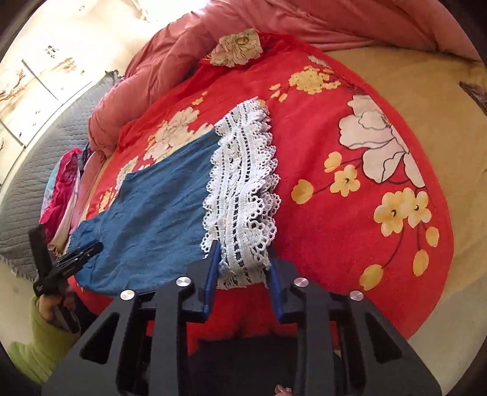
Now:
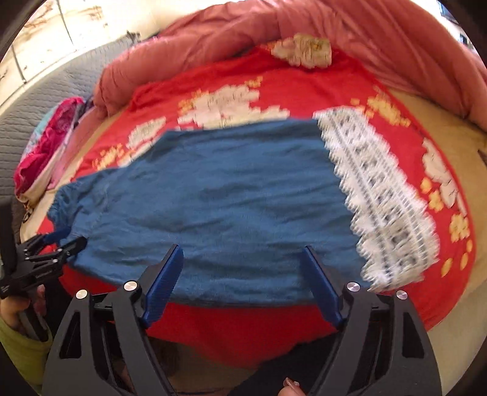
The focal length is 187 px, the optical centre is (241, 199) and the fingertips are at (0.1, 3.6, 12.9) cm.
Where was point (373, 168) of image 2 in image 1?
[236, 161]
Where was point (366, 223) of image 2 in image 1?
[211, 219]
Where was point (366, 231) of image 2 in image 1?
[210, 226]
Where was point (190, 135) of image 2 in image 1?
[142, 174]
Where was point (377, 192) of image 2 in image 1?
[229, 185]
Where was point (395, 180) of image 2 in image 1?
[251, 166]
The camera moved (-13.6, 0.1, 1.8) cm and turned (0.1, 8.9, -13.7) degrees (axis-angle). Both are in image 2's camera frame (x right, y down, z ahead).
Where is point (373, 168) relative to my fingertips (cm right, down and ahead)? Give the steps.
Same point in image 1: (236, 161)
Lens distortion: too large to triangulate
Estimated depth ≈ 13.7 cm
Right of the camera ≈ 11.9 cm
Down from the camera ≈ -2.8 cm
Offset = (right, down, depth) − fingertips = (11.9, -2.8, 13.7) − (0.1, 3.6, 12.9) = (11.8, -6.4, 0.8) cm
Between the fingers? no
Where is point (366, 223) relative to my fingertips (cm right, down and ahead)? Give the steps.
Same point in image 1: (211, 219)
Lens distortion: too large to triangulate
Estimated depth ≈ 11.5 cm
Right of the camera ≈ 9.2 cm
Down from the camera ≈ 1.8 cm
Offset = (right, down, depth) − fingertips = (9.2, 1.8, 11.5) − (0.1, 3.6, 12.9) = (9.1, -1.8, -1.4) cm
Between the fingers? no
